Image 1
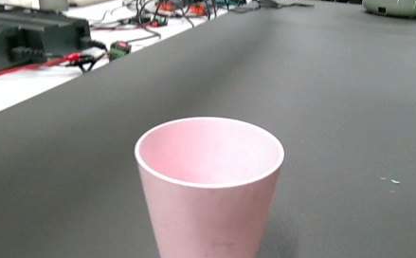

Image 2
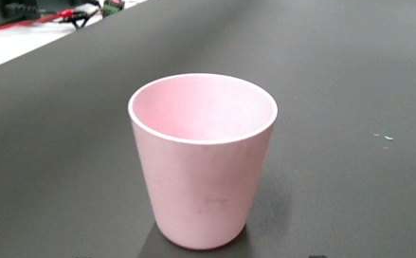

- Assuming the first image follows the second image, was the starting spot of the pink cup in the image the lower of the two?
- no
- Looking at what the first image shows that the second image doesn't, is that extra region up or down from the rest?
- up
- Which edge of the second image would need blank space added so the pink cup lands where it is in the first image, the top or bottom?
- top
